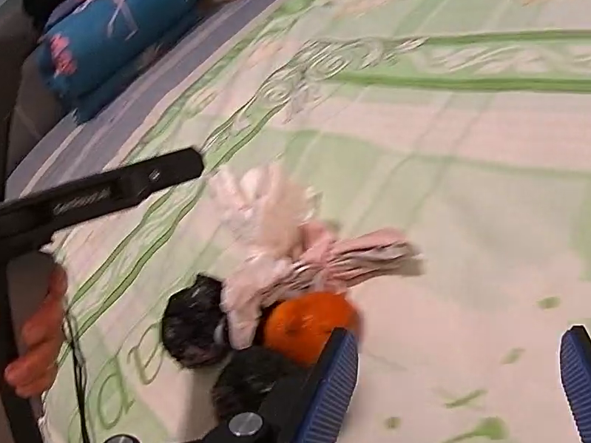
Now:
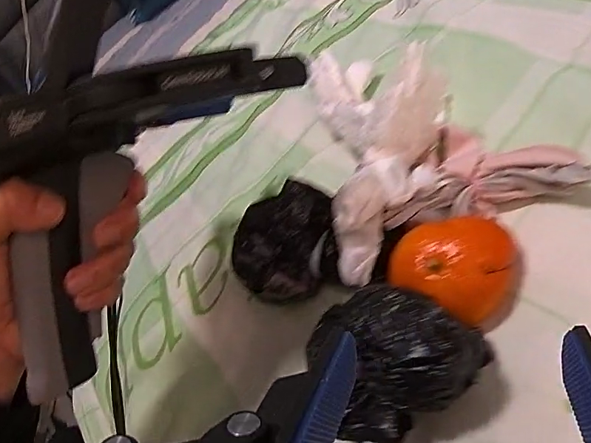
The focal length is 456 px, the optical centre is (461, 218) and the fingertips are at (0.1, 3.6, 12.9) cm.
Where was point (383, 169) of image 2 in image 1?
[255, 263]
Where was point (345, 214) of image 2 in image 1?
[229, 299]
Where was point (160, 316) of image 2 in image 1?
[116, 387]
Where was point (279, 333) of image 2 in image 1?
[198, 392]
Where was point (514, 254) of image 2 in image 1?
[354, 317]
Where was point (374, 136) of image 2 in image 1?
[253, 237]
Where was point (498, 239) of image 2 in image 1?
[337, 307]
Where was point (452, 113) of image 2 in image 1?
[320, 208]
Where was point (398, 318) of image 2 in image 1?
[267, 370]
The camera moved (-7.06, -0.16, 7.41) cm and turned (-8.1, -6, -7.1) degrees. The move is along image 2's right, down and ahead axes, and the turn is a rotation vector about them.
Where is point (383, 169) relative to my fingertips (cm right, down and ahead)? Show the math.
Match in image 1: (255, 263)
Lens distortion: too large to triangulate
Depth by eye: about 21.9 cm
Right of the camera = (x - centre x) * depth / focal length = (383 - 461) * 21.9 / 456 = -3.7 cm
Down from the camera = (y - centre y) * depth / focal length = (169 - 218) * 21.9 / 456 = -2.4 cm
From the fingertips = (right, down, depth) - fingertips = (-3.7, -2.4, 21.9) - (0.1, 3.6, 12.9) = (-3.8, -6.0, 9.0) cm
If I closed now, would that point be between the fingertips? no
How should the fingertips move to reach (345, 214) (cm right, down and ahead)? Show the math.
Match in image 1: (229, 299)
Lens distortion: too large to triangulate
Depth by eye: about 21.1 cm
Right of the camera = (x - centre x) * depth / focal length = (345 - 461) * 21.1 / 456 = -5.4 cm
Down from the camera = (y - centre y) * depth / focal length = (214 - 218) * 21.1 / 456 = -0.2 cm
From the fingertips = (right, down, depth) - fingertips = (-5.4, -0.2, 21.1) - (0.1, 3.6, 12.9) = (-5.5, -3.8, 8.2) cm
If I closed now, would that point be between the fingertips? no
